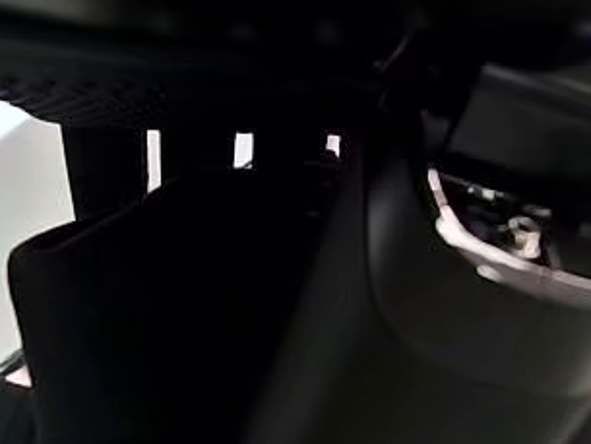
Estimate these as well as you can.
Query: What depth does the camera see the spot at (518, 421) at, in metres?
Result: Approx. 0.062 m.
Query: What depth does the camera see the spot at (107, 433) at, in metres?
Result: Approx. 0.098 m.
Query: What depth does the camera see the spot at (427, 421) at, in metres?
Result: Approx. 0.063 m.
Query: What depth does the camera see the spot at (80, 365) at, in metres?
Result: Approx. 0.093 m.
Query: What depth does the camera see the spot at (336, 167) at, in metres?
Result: Approx. 0.086 m.
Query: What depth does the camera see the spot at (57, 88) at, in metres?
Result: Approx. 0.070 m.
